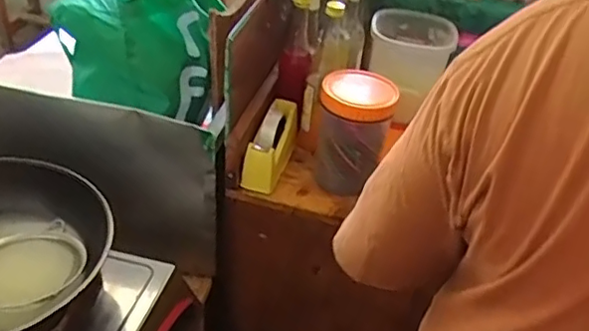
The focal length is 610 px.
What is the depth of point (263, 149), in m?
1.036
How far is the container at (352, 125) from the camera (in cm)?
103.4
